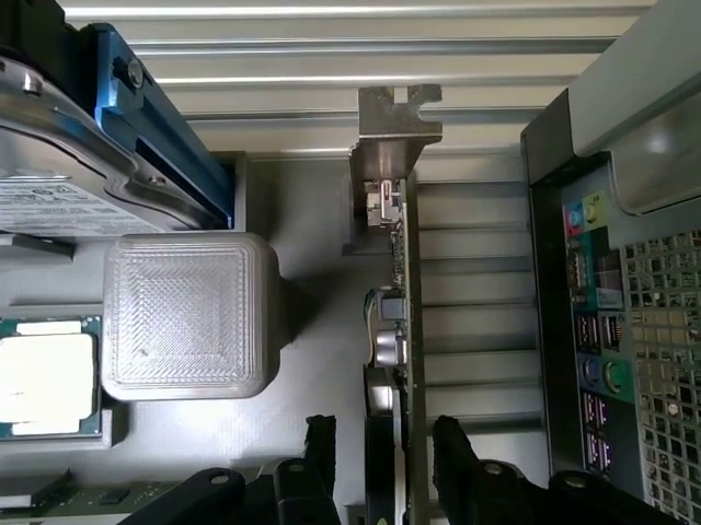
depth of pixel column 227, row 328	2.8 inches
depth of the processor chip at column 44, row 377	7.5 inches
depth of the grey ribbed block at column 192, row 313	2.8 inches
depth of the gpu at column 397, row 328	5.5 inches
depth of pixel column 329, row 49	9.1 inches
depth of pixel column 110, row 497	7.4 inches
